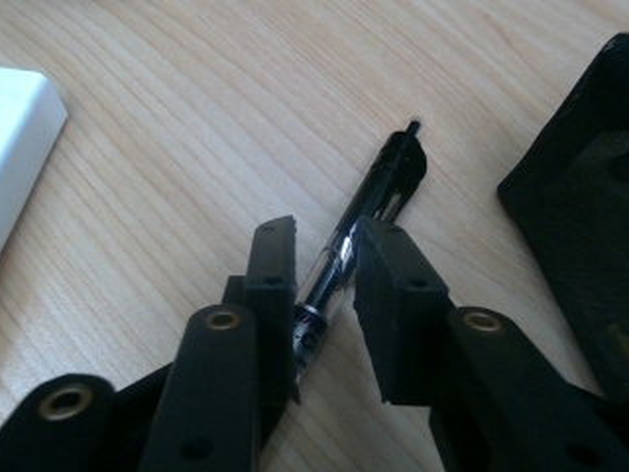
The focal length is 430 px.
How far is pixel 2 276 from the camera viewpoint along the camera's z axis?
11.4cm

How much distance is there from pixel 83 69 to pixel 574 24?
20.0 cm

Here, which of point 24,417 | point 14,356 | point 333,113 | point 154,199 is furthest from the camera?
point 333,113

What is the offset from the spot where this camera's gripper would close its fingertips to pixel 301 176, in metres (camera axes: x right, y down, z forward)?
(-0.005, -0.026, 0.027)

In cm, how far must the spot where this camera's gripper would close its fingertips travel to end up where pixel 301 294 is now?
1.1

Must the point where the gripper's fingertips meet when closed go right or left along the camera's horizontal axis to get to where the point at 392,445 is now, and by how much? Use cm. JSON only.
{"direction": "right", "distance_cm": 1.8}

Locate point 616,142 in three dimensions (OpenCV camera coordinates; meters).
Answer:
(0.064, -0.020, 0.095)

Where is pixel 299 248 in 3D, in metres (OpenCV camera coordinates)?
(-0.005, 0.004, 0.128)

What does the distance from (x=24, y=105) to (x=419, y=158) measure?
120 millimetres

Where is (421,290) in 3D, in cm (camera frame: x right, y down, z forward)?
(1.8, 0.9, 7.3)

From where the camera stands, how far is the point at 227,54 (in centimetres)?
16.0

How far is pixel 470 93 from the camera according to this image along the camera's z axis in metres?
0.164

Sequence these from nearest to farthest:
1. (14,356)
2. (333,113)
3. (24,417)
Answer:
(24,417) < (14,356) < (333,113)

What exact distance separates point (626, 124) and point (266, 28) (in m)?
0.128

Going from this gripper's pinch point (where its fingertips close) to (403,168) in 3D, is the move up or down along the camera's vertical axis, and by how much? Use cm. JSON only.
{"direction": "up", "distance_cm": 2.7}

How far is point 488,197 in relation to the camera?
144 millimetres

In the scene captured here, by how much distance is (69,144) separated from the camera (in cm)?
13.5

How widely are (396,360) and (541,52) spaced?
159mm

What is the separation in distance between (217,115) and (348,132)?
0.152 feet

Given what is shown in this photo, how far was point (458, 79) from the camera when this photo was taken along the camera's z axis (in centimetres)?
16.6

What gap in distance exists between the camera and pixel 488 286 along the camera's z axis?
130 millimetres

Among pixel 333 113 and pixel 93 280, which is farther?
pixel 333 113

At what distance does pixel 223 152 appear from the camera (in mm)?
140

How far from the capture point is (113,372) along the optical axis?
10.7cm

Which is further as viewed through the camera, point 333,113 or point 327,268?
point 333,113

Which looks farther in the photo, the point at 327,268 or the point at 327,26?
the point at 327,26

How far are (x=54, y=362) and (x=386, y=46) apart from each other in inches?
6.22
